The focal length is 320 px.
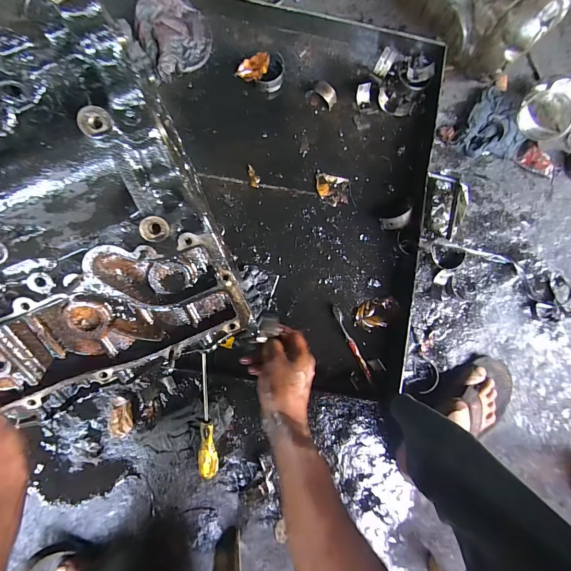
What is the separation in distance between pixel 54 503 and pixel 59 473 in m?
0.052

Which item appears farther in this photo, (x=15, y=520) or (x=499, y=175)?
(x=499, y=175)

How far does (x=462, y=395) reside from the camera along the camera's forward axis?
0.582 meters

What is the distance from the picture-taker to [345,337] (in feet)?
1.979

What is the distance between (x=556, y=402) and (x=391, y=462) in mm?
361

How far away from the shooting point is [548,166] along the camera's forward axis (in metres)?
0.655

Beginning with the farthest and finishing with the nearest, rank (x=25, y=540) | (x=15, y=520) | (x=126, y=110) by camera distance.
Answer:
(x=25, y=540) > (x=15, y=520) > (x=126, y=110)

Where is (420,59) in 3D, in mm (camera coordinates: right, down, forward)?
(278, -464, 659)

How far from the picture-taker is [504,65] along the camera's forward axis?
0.572 meters

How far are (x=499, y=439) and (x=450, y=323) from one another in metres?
0.246

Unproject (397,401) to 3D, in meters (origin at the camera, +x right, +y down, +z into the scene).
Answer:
(0.183, 0.189, 0.524)

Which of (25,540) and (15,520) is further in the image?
(25,540)

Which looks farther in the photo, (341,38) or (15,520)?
(341,38)

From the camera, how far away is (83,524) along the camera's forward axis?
0.575m

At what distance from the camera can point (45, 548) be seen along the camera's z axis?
0.554 m

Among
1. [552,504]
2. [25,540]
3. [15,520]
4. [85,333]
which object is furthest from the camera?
[552,504]

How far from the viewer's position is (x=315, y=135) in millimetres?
627

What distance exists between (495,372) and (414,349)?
158 mm

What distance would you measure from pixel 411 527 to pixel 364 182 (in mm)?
669

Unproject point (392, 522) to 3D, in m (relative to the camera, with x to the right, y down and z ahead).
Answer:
(0.204, 0.452, 0.612)

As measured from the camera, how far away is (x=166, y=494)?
0.585 metres

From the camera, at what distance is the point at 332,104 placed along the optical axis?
2.067 feet

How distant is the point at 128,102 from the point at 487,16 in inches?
25.02
